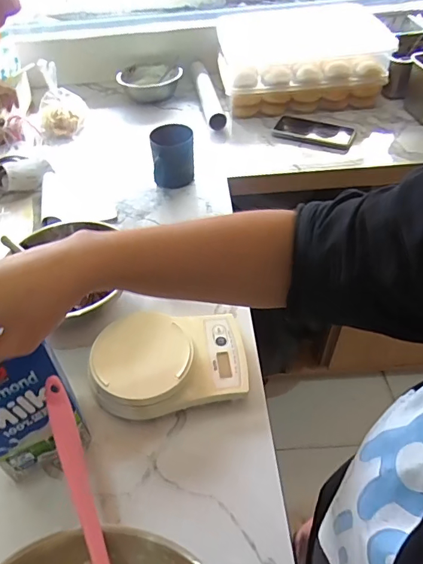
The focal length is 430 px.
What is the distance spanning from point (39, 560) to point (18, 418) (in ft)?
0.381

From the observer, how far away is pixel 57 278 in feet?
0.981

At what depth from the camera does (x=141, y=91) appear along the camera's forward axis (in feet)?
3.402

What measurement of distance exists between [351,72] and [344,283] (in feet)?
2.752

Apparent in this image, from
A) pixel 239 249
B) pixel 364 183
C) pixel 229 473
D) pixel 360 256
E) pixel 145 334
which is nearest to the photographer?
pixel 360 256

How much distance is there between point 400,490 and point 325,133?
2.970 feet

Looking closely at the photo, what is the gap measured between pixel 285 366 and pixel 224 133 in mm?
781

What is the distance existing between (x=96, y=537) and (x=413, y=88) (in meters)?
1.064

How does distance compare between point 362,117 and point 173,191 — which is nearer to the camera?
point 173,191

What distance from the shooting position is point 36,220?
760 mm

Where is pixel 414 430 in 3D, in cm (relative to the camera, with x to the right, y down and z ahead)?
(10.3, 7.6, 22.9)

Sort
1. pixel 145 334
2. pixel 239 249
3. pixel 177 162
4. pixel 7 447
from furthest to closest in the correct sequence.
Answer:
pixel 177 162 > pixel 145 334 > pixel 7 447 > pixel 239 249

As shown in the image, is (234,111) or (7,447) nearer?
(7,447)

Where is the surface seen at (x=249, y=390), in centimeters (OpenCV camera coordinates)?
(4.5, 12.9, 51.9)

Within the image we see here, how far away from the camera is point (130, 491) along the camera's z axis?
0.450 meters

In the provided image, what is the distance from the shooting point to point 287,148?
37.72 inches

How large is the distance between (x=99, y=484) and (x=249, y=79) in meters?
0.847

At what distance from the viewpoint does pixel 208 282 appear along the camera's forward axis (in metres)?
0.360

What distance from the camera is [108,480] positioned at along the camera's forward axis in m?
0.457

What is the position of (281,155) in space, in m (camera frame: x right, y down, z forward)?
(0.155, -0.283, 0.982)

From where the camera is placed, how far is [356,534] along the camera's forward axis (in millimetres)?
241

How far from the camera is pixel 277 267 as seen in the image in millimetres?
375
